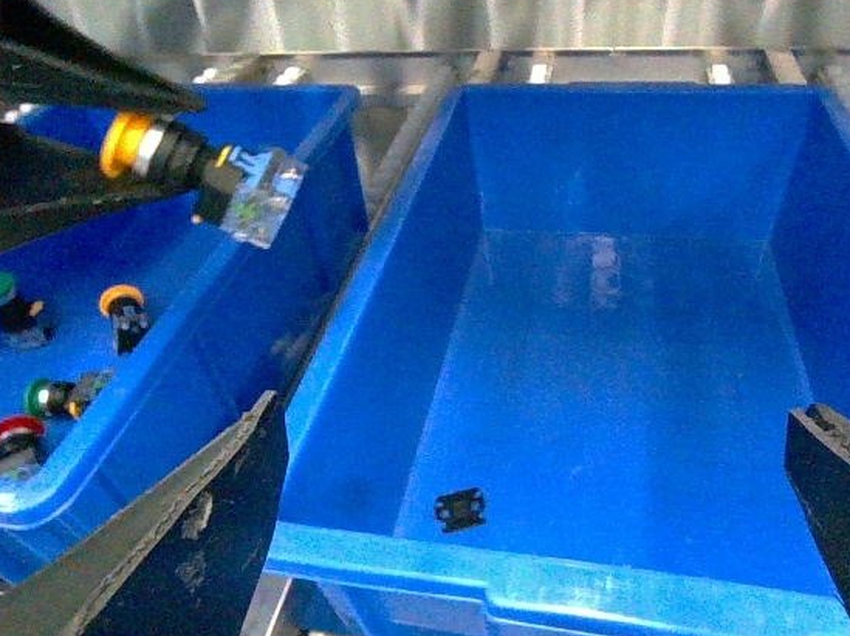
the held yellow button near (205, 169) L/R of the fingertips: left
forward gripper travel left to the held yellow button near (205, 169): 0.152 m
